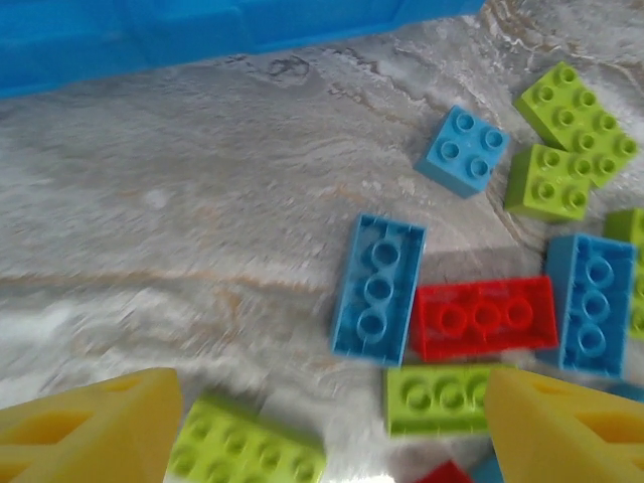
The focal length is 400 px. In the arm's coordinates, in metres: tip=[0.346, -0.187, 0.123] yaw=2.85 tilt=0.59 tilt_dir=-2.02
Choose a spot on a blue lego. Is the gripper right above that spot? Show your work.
Blue lego: at (385, 252)
Where the gripper would land: (311, 341)
Gap right in the picture ~ 0.033 m
Gap up in the picture ~ 0.042 m
Picture right, in the arm's axes = (cos(yaw), sin(yaw)) = (cos(2.85), sin(2.85)) = (-0.958, 0.287)
Picture up, in the arm's axes = (-sin(yaw), cos(yaw)) = (-0.287, -0.958)
Move = gap right * picture right + gap up * picture up = 0.033 * (-0.958, 0.287) + 0.042 * (-0.287, -0.958) = (-0.044, -0.031) m
Target = tip + move = (0.346, -0.187) + (-0.044, -0.031) = (0.302, -0.218) m
Length of the move = sqrt((-0.044)**2 + (-0.031)**2) = 0.054 m
Lined up (within 0.02 m)? 0.054 >= 0.02, so no
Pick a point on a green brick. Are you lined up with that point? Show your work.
Green brick: at (561, 110)
Where the gripper would land: (311, 341)
Gap right in the picture ~ 0.127 m
Gap up in the picture ~ 0.115 m
Picture right, in the arm's axes = (cos(yaw), sin(yaw)) = (cos(2.85), sin(2.85)) = (-0.958, 0.287)
Picture up, in the arm's axes = (-sin(yaw), cos(yaw)) = (-0.287, -0.958)
Move = gap right * picture right + gap up * picture up = 0.127 * (-0.958, 0.287) + 0.115 * (-0.287, -0.958) = (-0.155, -0.074) m
Target = tip + move = (0.346, -0.187) + (-0.155, -0.074) = (0.191, -0.261) m
Length of the move = sqrt((-0.155)**2 + (-0.074)**2) = 0.172 m
Lined up (within 0.02 m)? 0.172 >= 0.02, so no
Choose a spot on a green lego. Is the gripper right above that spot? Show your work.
Green lego: at (548, 183)
Where the gripper would land: (311, 341)
Gap right in the picture ~ 0.111 m
Gap up in the picture ~ 0.074 m
Picture right, in the arm's axes = (cos(yaw), sin(yaw)) = (cos(2.85), sin(2.85)) = (-0.958, 0.287)
Picture up, in the arm's axes = (-sin(yaw), cos(yaw)) = (-0.287, -0.958)
Move = gap right * picture right + gap up * picture up = 0.111 * (-0.958, 0.287) + 0.074 * (-0.287, -0.958) = (-0.128, -0.039) m
Target = tip + move = (0.346, -0.187) + (-0.128, -0.039) = (0.218, -0.226) m
Length of the move = sqrt((-0.128)**2 + (-0.039)**2) = 0.134 m
Lined up (within 0.02 m)? 0.134 >= 0.02, so no
